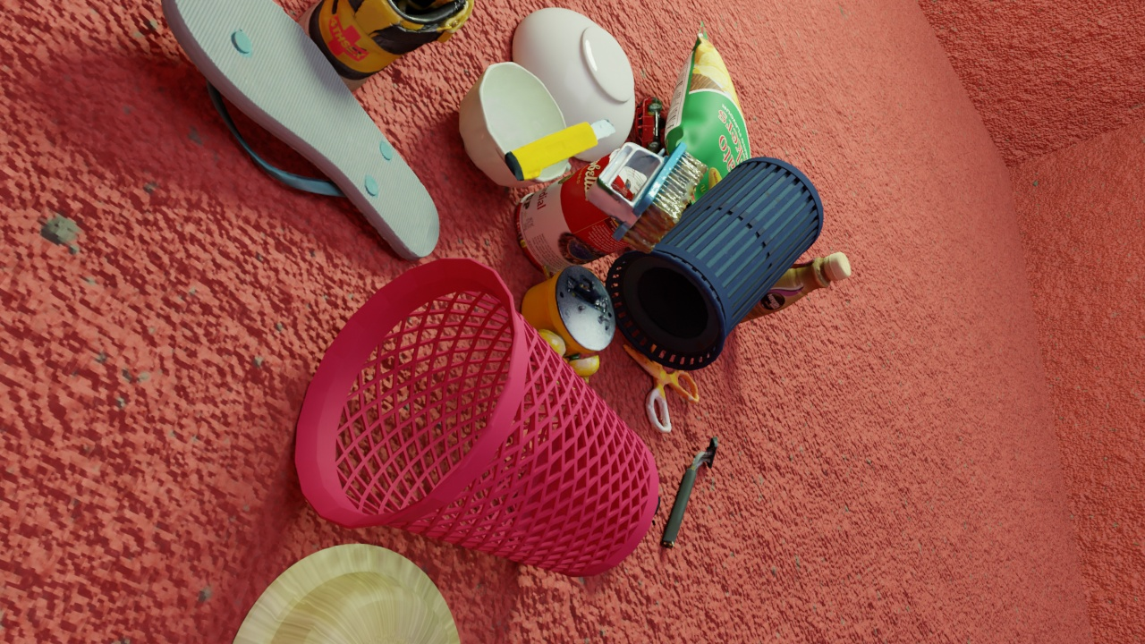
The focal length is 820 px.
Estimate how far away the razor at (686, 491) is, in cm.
86.8
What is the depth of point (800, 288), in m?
0.987
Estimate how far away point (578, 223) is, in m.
0.739
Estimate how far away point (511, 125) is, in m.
0.736
